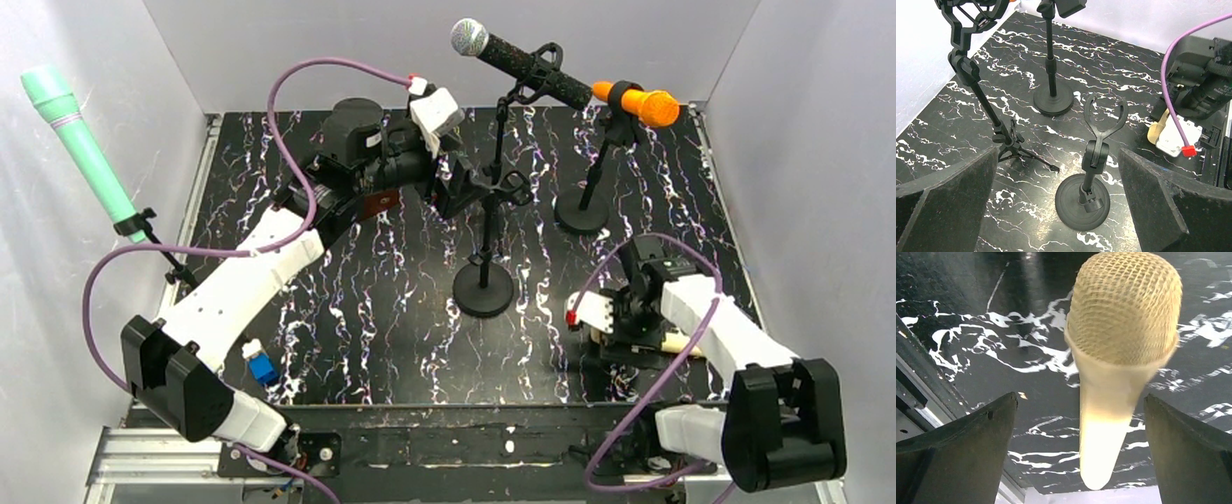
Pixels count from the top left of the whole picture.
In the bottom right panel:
Operator: Tell me the sideways offset of the cream microphone at [1121, 331] relative to the end effector. Round it.
Robot: 0.02 m right
